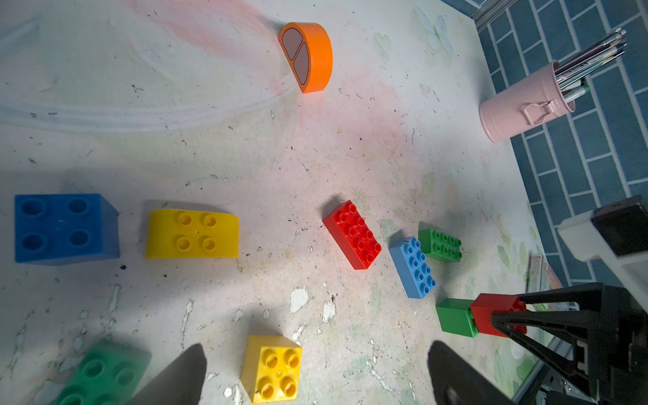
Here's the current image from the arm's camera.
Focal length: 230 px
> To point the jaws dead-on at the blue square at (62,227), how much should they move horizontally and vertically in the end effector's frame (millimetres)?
Move 132 millimetres to the left and 31 millimetres up.
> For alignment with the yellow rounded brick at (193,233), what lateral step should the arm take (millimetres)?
Estimate: 89 millimetres to the left.
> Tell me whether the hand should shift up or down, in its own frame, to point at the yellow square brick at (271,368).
Go down.
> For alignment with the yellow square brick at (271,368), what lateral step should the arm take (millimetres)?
Estimate: 30 millimetres to the left.
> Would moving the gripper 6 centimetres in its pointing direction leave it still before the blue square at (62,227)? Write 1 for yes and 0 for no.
0
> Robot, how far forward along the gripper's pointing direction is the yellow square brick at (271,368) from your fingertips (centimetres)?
2.9 centimetres forward.
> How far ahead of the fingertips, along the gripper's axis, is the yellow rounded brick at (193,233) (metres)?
I'd say 0.078 metres.
